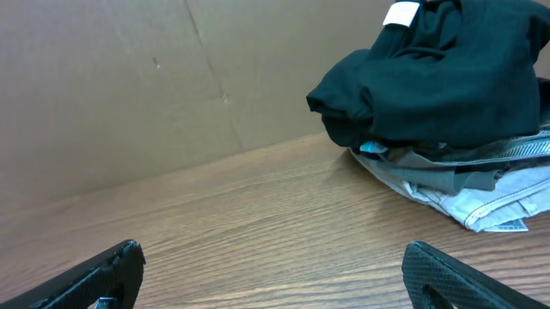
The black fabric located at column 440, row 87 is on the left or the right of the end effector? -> That's right.
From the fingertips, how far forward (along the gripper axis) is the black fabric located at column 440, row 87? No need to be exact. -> Estimated 0.18 meters.
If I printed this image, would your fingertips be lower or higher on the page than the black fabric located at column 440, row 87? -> In the image, the fingertips appear lower than the black fabric located at column 440, row 87.
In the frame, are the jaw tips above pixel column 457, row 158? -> No.
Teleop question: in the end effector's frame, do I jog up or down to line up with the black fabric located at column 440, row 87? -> Move the gripper up.
